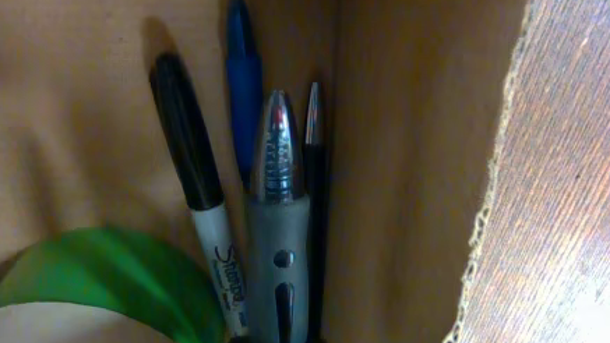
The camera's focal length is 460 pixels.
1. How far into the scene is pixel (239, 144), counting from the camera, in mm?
Around 152 millimetres
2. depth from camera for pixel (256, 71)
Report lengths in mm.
Around 146 millimetres
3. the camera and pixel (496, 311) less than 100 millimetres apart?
No
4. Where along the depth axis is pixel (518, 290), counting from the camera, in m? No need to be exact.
Around 0.20 metres
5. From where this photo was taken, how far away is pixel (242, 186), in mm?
Around 163 millimetres
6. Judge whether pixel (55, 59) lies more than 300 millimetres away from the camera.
No
